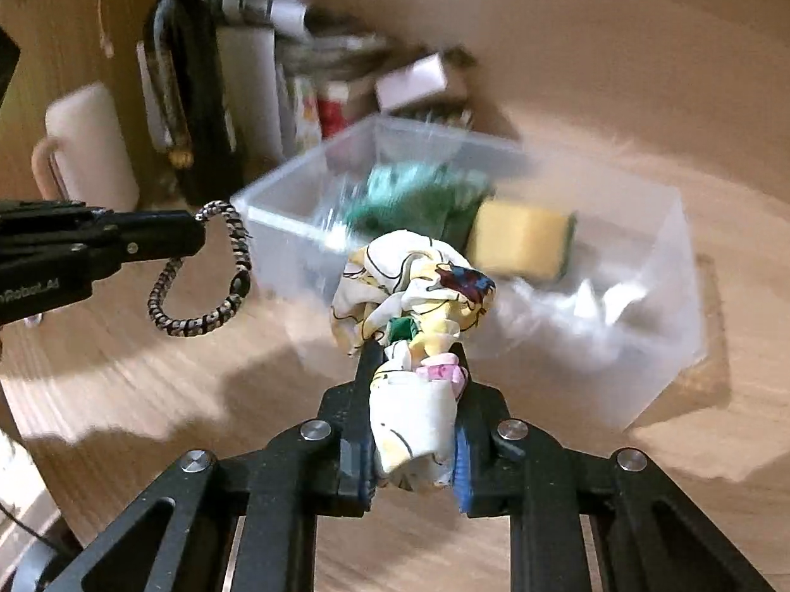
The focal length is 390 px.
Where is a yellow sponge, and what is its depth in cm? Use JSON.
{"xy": [515, 240], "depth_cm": 17.5}
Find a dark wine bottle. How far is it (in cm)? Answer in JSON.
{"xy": [181, 46], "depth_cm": 26.0}
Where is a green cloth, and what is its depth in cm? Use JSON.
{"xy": [417, 197], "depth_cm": 19.4}
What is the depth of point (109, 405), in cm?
18.3
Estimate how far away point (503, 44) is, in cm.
34.8
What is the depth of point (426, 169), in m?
0.210
